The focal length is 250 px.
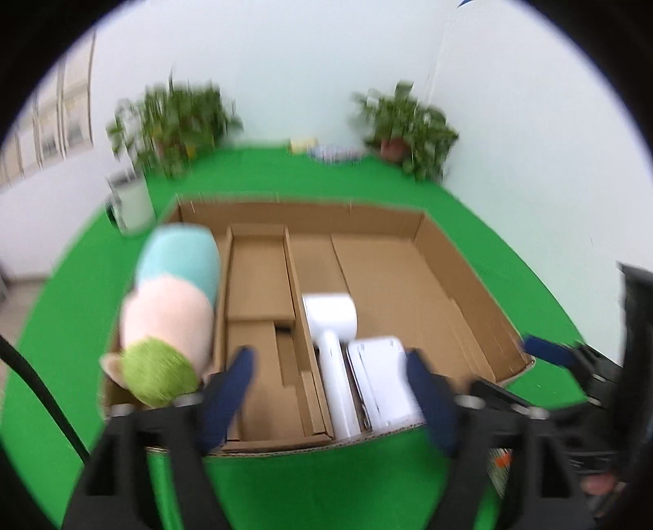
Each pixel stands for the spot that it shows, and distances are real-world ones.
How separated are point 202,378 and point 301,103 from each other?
45.61 inches

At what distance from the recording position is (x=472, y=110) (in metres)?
0.703

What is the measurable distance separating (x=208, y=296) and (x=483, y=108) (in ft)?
3.467

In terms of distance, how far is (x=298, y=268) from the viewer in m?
0.383

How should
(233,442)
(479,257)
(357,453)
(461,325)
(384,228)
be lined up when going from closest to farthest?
(233,442), (357,453), (461,325), (384,228), (479,257)

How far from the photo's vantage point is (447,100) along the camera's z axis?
2.695 ft

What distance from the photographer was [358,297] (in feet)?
1.162

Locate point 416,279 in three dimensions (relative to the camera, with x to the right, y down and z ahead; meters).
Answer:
(0.145, -0.005, 0.402)

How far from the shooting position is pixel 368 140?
42.52 inches

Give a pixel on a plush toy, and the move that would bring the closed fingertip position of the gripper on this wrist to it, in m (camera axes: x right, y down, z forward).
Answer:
[174,301], offset (-0.124, -0.020, 0.044)

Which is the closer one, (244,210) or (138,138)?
(244,210)

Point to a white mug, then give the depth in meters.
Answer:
(133, 201), 0.357 meters

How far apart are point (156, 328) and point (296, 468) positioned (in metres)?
0.169

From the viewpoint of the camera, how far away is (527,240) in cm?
59.0

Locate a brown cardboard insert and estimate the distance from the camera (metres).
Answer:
(258,285), 0.271 metres

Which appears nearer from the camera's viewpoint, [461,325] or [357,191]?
[461,325]

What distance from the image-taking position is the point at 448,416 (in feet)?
0.222

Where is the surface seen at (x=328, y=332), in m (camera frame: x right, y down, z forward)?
(-0.001, 0.049, 0.246)

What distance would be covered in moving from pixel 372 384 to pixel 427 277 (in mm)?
252

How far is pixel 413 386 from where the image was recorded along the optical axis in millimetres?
97
